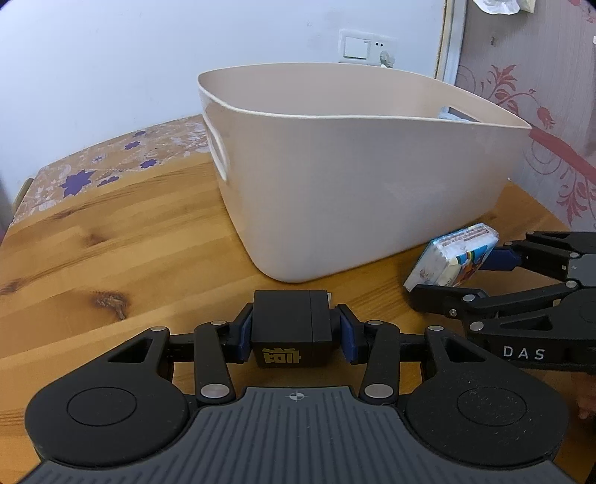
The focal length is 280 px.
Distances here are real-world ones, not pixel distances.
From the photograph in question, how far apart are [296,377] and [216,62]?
20.96 inches

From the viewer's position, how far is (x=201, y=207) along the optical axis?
0.255 metres

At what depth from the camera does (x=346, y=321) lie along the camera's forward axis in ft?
0.387

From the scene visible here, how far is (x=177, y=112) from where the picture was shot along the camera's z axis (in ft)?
1.510

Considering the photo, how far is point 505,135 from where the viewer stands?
150mm

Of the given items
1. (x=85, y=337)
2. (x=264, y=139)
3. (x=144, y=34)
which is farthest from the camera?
(x=144, y=34)

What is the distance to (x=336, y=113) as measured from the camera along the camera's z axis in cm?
31.3

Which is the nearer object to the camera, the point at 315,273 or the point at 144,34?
the point at 315,273

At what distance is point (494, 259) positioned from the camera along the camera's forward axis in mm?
180

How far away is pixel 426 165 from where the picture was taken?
13.6 cm

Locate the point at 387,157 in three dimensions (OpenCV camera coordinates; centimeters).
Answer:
(4.2, -4.1, 12.2)

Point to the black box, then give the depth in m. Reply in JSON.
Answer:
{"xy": [291, 337], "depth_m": 0.120}

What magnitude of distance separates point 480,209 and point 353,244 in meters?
0.159

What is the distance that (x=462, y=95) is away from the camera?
264 millimetres

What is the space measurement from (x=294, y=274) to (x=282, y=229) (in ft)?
0.137

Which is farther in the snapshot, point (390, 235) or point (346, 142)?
point (390, 235)

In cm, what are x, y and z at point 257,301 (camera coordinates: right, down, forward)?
(-2.0, 2.8, 13.6)

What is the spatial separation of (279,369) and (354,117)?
5.28 inches
